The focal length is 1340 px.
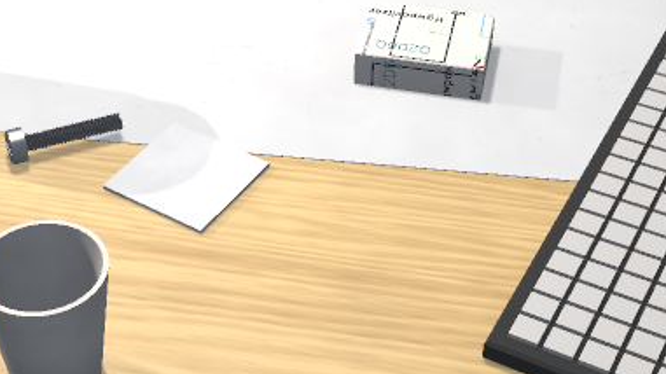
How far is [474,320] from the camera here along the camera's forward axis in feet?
2.504

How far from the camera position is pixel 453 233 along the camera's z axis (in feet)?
2.678

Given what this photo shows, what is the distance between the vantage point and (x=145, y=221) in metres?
0.816

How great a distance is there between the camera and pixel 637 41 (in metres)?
0.970

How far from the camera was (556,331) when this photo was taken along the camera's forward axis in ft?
2.416

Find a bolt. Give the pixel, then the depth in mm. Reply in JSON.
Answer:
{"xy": [56, 135], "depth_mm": 850}

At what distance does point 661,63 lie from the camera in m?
0.922
